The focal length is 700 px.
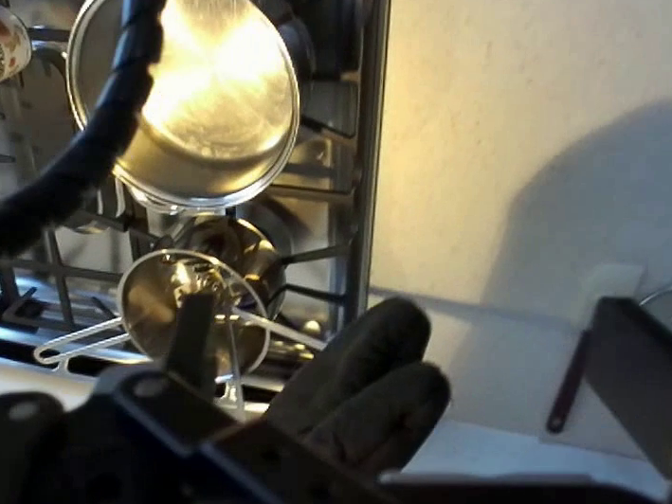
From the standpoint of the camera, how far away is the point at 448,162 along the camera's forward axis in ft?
2.284

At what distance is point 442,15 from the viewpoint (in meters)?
0.619

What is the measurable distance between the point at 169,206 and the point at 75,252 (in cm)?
21.9

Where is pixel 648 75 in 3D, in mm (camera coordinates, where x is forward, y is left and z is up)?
(618, -263, 150)

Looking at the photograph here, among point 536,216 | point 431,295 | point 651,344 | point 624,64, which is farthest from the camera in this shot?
point 431,295

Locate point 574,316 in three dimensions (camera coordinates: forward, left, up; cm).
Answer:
(76.6, -25.2, -6.9)

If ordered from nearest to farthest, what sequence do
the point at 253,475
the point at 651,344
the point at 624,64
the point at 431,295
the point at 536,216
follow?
the point at 253,475, the point at 651,344, the point at 624,64, the point at 536,216, the point at 431,295

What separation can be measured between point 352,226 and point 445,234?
10.0cm

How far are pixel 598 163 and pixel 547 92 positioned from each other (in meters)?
0.086

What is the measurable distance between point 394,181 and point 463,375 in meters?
0.267

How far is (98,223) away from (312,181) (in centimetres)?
27.0

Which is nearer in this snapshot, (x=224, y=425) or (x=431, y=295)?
(x=224, y=425)

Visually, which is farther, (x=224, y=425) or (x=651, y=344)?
(x=651, y=344)

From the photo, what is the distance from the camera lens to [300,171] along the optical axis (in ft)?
2.355

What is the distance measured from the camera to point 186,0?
0.588m

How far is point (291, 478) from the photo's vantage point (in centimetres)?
8.8

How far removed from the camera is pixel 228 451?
3.62 inches

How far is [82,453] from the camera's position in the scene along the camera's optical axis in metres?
0.106

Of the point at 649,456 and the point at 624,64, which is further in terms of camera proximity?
the point at 624,64

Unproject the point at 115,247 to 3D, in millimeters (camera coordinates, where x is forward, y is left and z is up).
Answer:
(842, 274, 5)

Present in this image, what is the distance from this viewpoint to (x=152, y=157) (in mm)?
675

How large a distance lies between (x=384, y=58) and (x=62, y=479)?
571 millimetres

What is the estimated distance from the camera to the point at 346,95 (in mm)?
655
